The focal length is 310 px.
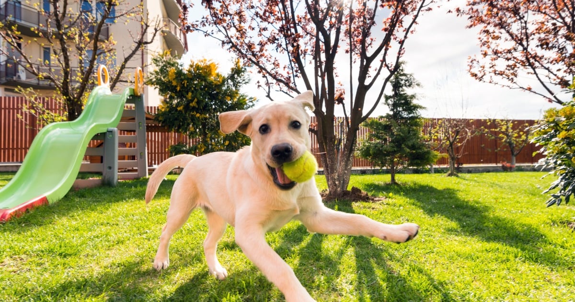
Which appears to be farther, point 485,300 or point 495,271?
point 495,271

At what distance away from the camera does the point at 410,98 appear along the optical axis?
1012 cm

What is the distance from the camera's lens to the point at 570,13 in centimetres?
801

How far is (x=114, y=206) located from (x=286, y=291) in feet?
15.8

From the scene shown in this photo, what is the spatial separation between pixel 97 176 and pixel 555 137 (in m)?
12.2

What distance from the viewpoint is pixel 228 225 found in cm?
492

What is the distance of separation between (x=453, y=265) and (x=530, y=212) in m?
3.81

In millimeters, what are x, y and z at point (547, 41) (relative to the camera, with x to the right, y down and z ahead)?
(7385, -3105, 8781)

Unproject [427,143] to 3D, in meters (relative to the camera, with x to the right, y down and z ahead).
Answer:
(4.44, -0.24, 9.81)

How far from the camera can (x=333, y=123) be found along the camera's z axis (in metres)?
6.76

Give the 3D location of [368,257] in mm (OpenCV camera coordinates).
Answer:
(900, 1184, 3453)

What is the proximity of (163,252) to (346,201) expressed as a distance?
396 centimetres

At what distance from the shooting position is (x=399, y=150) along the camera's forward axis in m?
9.44

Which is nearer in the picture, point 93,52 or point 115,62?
point 93,52

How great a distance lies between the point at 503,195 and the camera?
7.61m

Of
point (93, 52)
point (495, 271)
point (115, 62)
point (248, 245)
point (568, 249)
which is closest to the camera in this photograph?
point (248, 245)

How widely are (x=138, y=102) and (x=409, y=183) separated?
30.1ft

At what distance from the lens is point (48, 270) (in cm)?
305

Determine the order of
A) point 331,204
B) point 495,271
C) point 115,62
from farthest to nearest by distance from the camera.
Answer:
1. point 115,62
2. point 331,204
3. point 495,271

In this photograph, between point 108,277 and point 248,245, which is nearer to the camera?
point 248,245

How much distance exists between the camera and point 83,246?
12.2ft

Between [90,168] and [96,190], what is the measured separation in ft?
4.50

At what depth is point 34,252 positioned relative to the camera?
3.47 m
